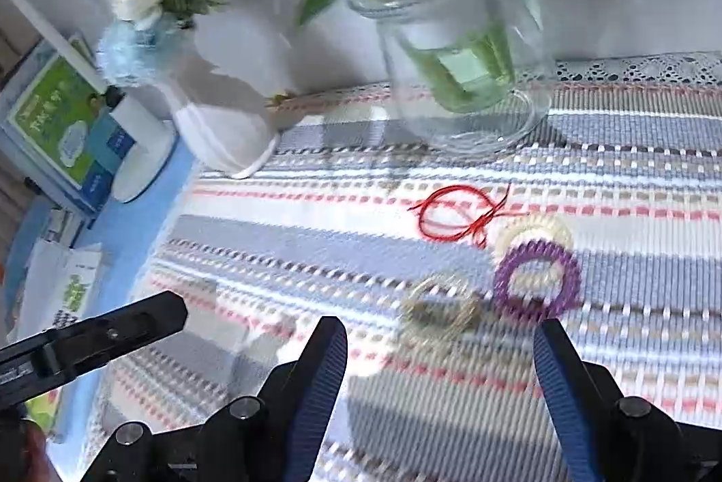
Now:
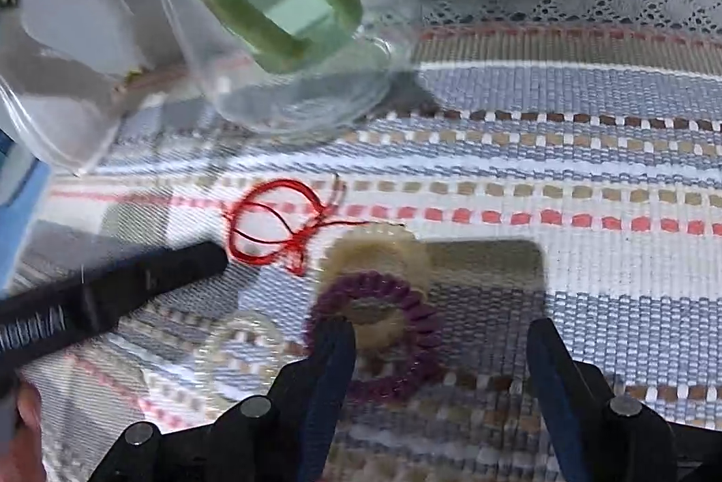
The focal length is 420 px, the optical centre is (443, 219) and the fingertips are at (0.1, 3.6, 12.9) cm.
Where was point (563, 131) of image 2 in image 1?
[647, 158]
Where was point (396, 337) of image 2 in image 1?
[553, 282]
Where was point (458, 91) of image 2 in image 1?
[578, 130]
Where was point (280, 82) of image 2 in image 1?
[453, 117]
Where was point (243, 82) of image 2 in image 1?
[428, 115]
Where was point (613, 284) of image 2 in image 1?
[679, 251]
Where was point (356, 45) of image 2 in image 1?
[508, 97]
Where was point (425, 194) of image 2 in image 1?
[562, 197]
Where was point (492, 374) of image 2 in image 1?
[612, 303]
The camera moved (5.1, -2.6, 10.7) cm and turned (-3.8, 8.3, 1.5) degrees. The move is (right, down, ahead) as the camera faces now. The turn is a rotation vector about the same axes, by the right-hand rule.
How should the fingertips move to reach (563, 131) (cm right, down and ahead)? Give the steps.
In image 1: (647, 158)
Lens distortion: too large to triangulate
Depth ≈ 19.2 cm
Right of the camera ≈ 5.7 cm
Down from the camera ≈ -4.2 cm
Offset = (right, down, depth) − fingertips = (5.7, -4.2, 19.2) − (0.1, 3.6, 12.9) = (5.6, -7.8, 6.3) cm
Would closing now pinch that exact spot? no
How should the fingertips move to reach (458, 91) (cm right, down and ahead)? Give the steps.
In image 1: (578, 130)
Lens distortion: too large to triangulate
Depth ≈ 21.7 cm
Right of the camera ≈ 0.8 cm
Down from the camera ≈ -6.8 cm
Offset = (right, down, depth) − fingertips = (0.8, -6.8, 21.7) − (0.1, 3.6, 12.9) = (0.7, -10.4, 8.8) cm
Would closing now pinch that exact spot? no
